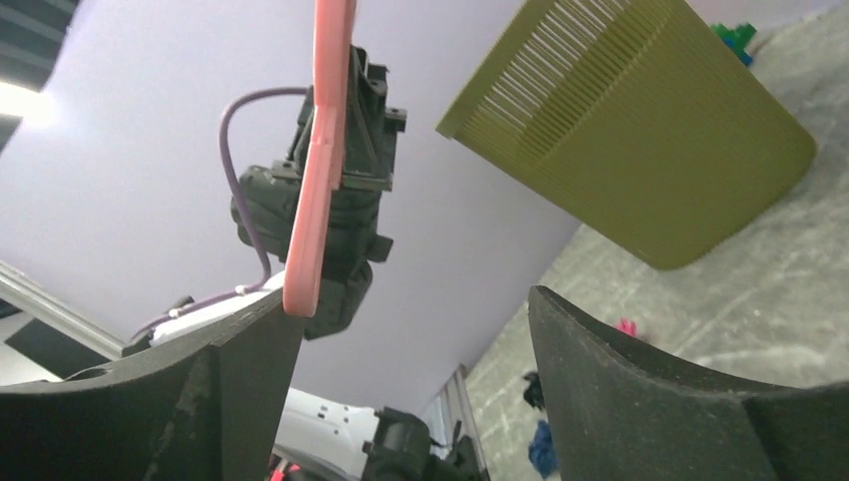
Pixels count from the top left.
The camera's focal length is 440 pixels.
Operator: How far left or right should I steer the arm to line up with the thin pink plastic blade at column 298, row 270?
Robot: 31 millimeters left
